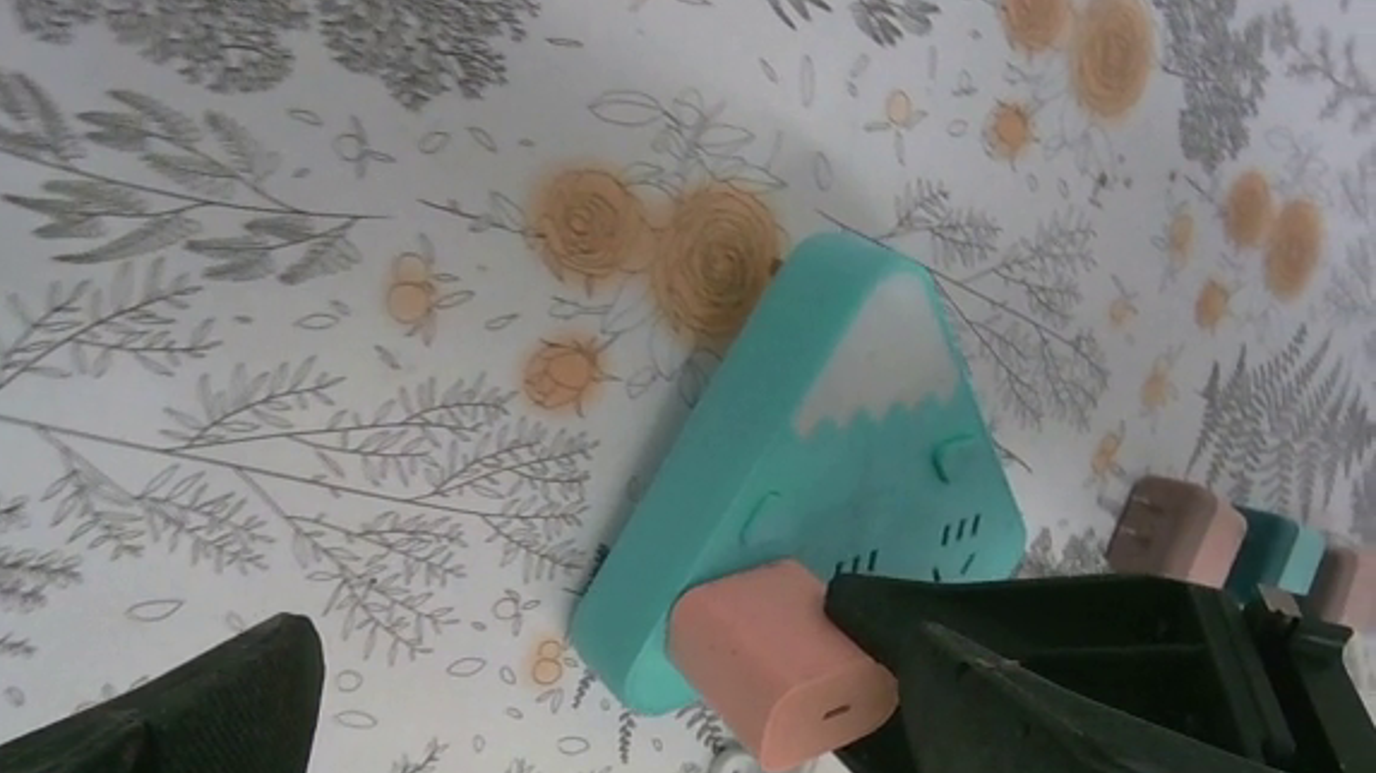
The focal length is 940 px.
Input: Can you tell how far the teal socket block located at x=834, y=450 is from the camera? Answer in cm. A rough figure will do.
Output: 24 cm
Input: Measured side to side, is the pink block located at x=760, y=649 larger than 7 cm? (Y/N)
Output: N
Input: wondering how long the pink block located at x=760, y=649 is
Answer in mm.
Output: 49 mm
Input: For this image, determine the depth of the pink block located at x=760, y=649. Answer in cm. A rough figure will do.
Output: 22 cm
